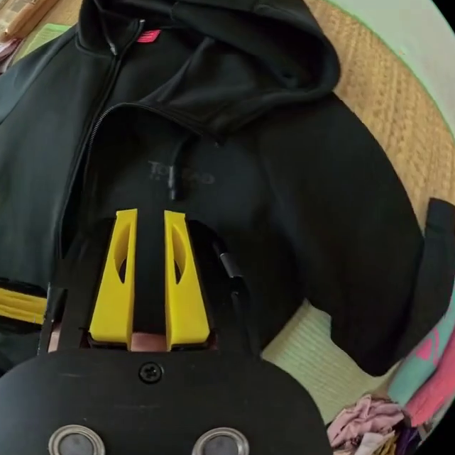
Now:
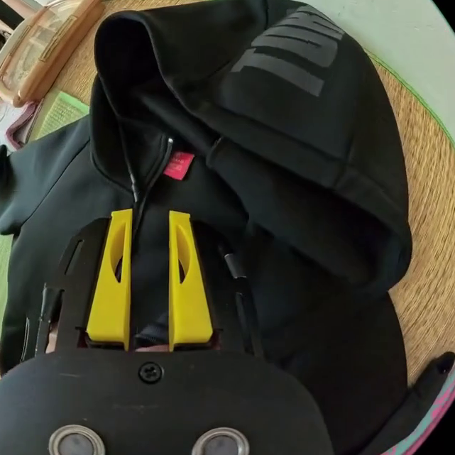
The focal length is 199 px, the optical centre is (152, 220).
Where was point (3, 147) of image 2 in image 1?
out of view
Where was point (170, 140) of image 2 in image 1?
[140, 22]
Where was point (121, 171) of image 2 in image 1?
[100, 45]
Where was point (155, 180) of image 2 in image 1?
[128, 45]
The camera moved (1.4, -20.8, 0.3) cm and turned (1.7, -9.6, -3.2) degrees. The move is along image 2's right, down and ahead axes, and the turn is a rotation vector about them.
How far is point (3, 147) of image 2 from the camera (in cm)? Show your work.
Same point in image 1: out of view, so can't triangulate
Depth by eye ~ 44.4 cm
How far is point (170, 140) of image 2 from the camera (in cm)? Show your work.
Same point in image 1: (140, 22)
Lens distortion: too large to triangulate
Depth by eye ~ 22.5 cm
